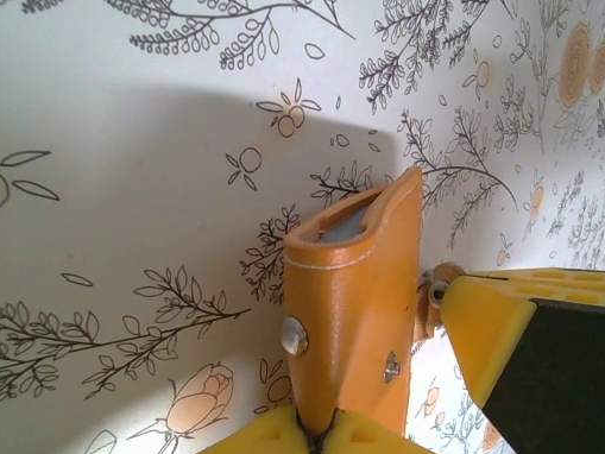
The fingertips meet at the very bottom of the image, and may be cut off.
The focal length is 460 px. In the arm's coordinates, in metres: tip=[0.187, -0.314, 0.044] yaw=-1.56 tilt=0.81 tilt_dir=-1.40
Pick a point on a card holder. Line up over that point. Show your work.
Card holder: pixel (350, 326)
Going straight down, the gripper lands at: (223, 378)
Error right in the picture ≈ 0.001 m
Error up in the picture ≈ 0.026 m
Picture right, in the arm's axes = (cos(yaw), sin(yaw)) = (cos(-1.56), sin(-1.56)) = (0.011, -1.000)
Picture up, in the arm's axes = (-sin(yaw), cos(yaw)) = (1.000, 0.011)
Move = error right * picture right + error up * picture up = 0.001 * (0.011, -1.000) + 0.026 * (1.000, 0.011) = (0.026, -0.001) m
Target = tip + move = (0.187, -0.314) + (0.026, -0.001) = (0.213, -0.315) m
Distance to move = sqrt(0.026^2 + (-0.001)^2) = 0.026 m
Lined up to begin with (within 0.02 m)? 0.026 >= 0.02, so no
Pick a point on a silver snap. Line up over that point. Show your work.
Silver snap: pixel (296, 333)
Going straight down, the gripper lands at: (223, 378)
Error right in the picture ≈ -0.009 m (measured parallel to the ground, though from here the point appears right of the landing spot)
Error up in the picture ≈ 0.027 m
Picture right, in the arm's axes = (cos(yaw), sin(yaw)) = (cos(-1.56), sin(-1.56)) = (0.011, -1.000)
Picture up, in the arm's axes = (-sin(yaw), cos(yaw)) = (1.000, 0.011)
Move = error right * picture right + error up * picture up = -0.009 * (0.011, -1.000) + 0.027 * (1.000, 0.011) = (0.027, 0.009) m
Target = tip + move = (0.187, -0.314) + (0.027, 0.009) = (0.214, -0.305) m
Distance to move = sqrt(0.027^2 + 0.009^2) = 0.028 m
Lined up to begin with (within 0.02 m)? 0.028 >= 0.02, so no
